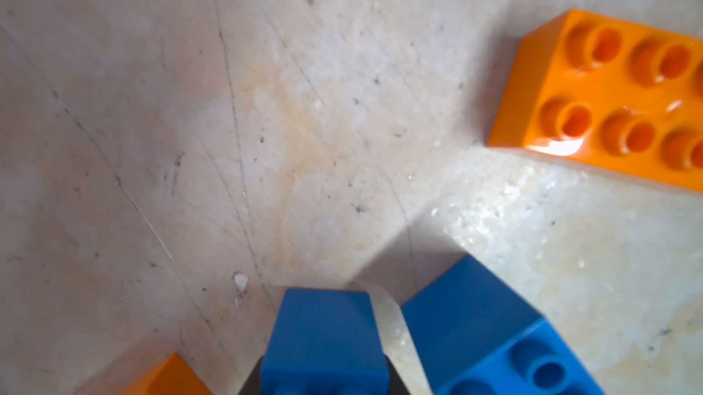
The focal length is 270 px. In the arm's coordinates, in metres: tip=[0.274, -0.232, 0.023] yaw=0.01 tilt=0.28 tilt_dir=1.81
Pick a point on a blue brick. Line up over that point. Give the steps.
Blue brick: pixel (324, 365)
Where the gripper would land: (321, 369)
Error right in the picture: about 0.003 m
Error up in the picture: about 0.020 m
Picture right, in the arm's axes = (cos(yaw), sin(yaw)) = (cos(0.01), sin(0.01)) = (1.000, 0.010)
Picture up, in the arm's axes = (-sin(yaw), cos(yaw)) = (-0.010, 1.000)
Move = error right * picture right + error up * picture up = 0.003 * (1.000, 0.010) + 0.020 * (-0.010, 1.000) = (0.003, 0.020) m
Target = tip + move = (0.274, -0.232) + (0.003, 0.020) = (0.277, -0.212) m
Distance to move = sqrt(0.003^2 + 0.020^2) = 0.02022 m
Lined up to begin with (within 0.02 m)? 0.02022 >= 0.02, so no
